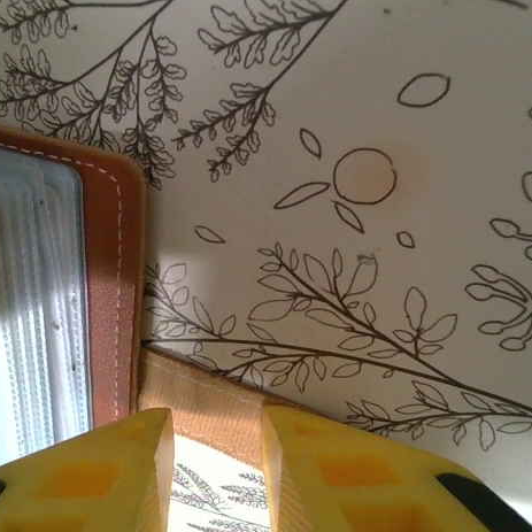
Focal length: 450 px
Operator: Please tell me the depth of the tan stitched strap near <215, 410> as seen from the camera. Roughly is fine. Reply in plain English.
Robot: The camera is 10 centimeters from the tan stitched strap near <215, 410>.
